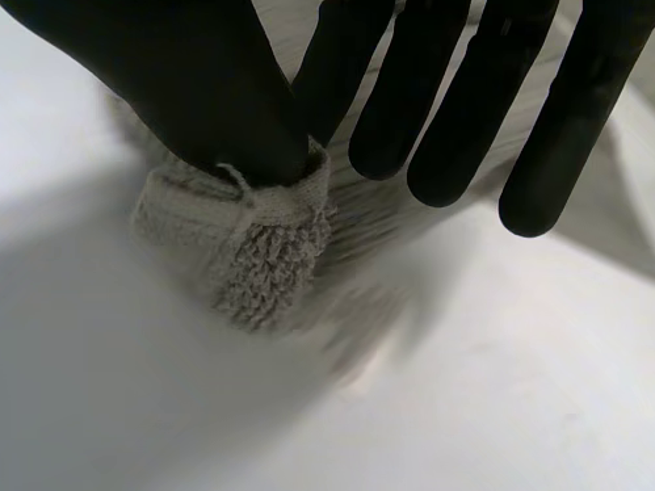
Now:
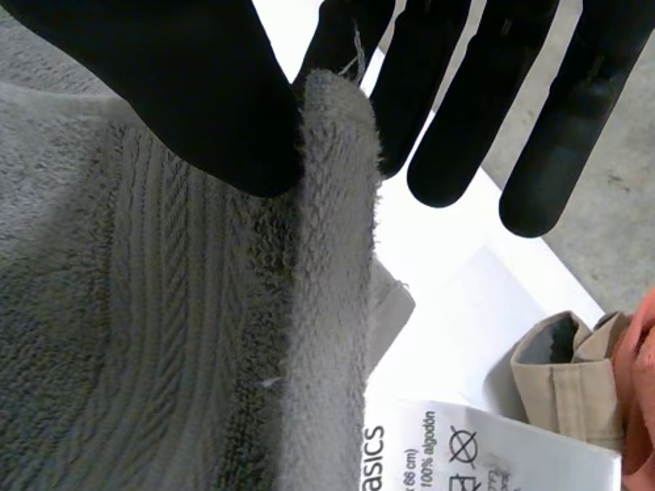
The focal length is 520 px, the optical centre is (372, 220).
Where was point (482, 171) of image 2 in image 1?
[647, 105]
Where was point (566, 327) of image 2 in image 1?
out of view
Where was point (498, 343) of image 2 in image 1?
out of view
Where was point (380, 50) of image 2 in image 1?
out of view
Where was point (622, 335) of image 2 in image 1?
out of view
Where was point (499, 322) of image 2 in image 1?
out of view
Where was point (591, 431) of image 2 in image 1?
out of view
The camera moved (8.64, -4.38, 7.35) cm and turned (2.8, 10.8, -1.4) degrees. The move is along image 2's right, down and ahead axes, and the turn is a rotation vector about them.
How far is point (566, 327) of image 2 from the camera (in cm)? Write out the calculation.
In image 1: out of view, so can't triangulate
Depth by eye ≈ 40.5 cm
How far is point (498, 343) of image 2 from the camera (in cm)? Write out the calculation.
In image 1: out of view, so can't triangulate
Depth by eye ≈ 36.7 cm
